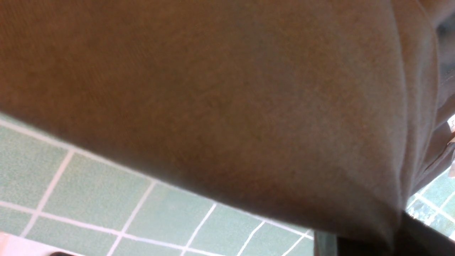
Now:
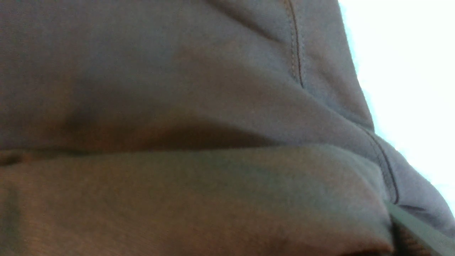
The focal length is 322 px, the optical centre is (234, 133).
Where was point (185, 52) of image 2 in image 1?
out of view
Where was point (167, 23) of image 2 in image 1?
out of view
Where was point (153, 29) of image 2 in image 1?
out of view
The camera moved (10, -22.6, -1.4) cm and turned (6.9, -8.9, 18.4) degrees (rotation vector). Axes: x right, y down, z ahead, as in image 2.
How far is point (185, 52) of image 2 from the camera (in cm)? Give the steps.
Same point in image 1: out of view, so can't triangulate
Depth ≈ 14.3 cm
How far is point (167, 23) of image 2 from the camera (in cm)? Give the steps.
Same point in image 1: out of view, so can't triangulate
Depth ≈ 14.2 cm
